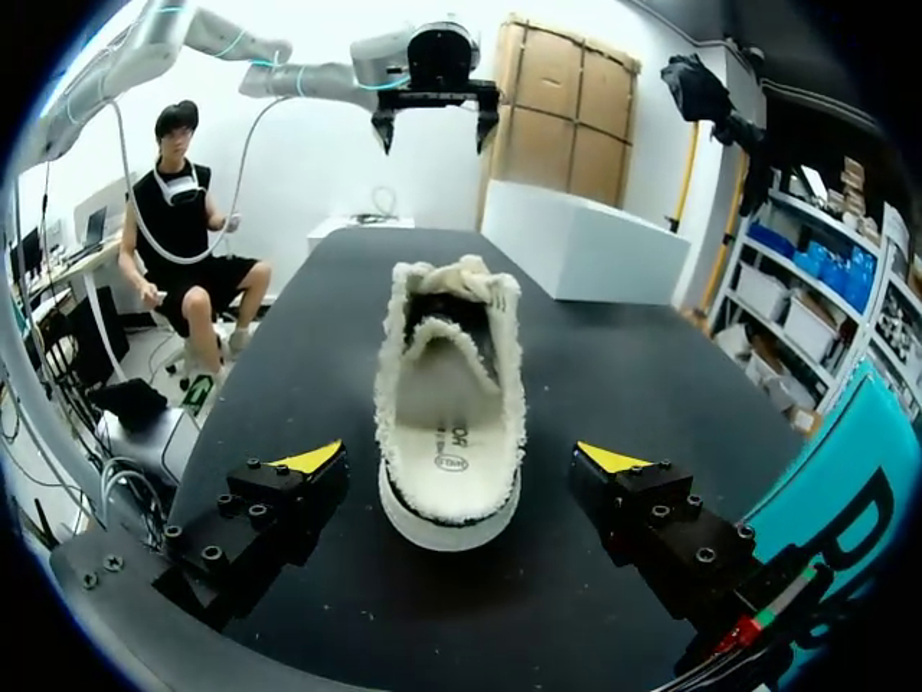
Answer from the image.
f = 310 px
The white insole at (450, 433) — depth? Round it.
7 inches

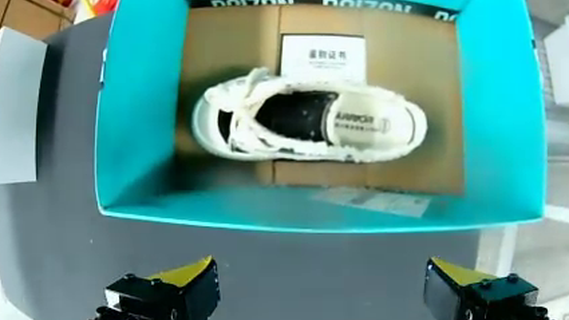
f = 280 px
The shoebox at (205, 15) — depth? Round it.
13 inches

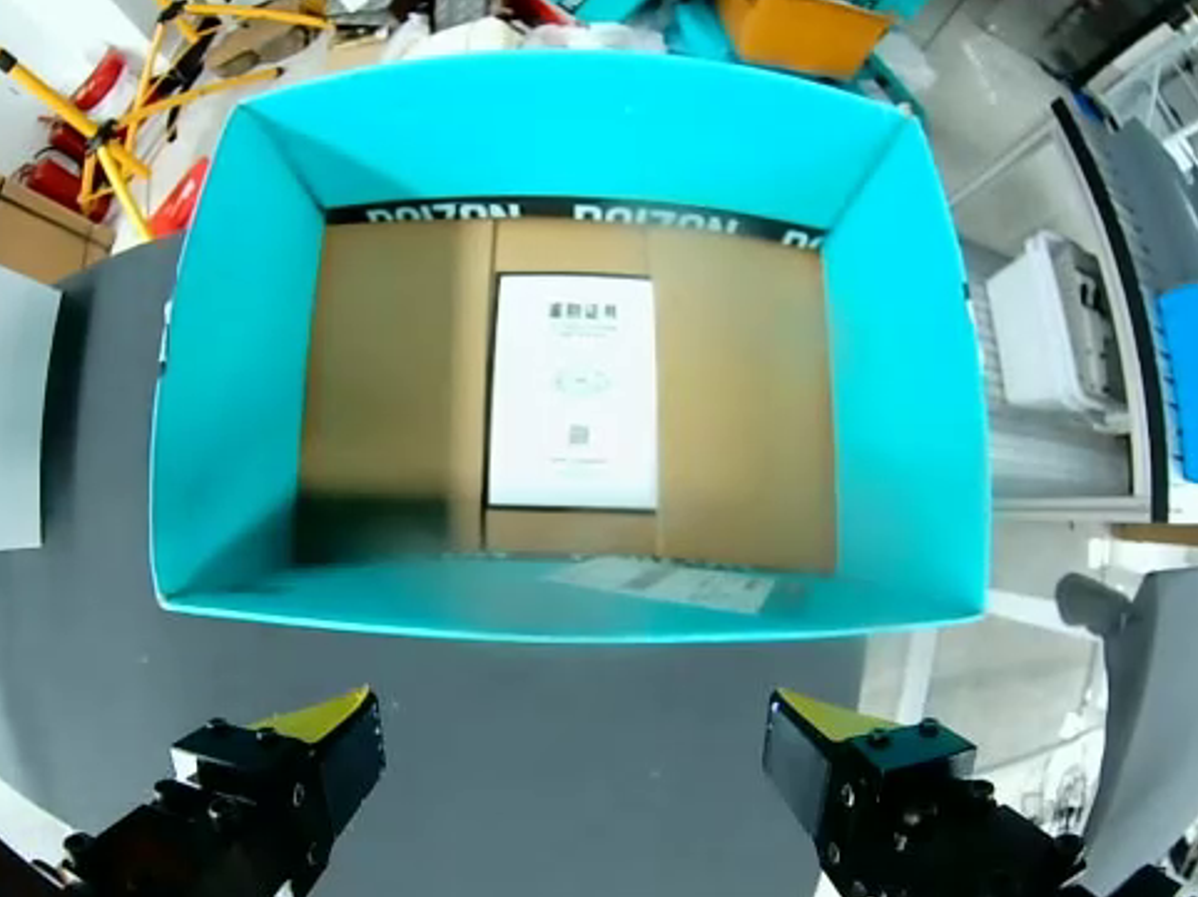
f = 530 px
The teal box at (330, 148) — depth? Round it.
10 inches

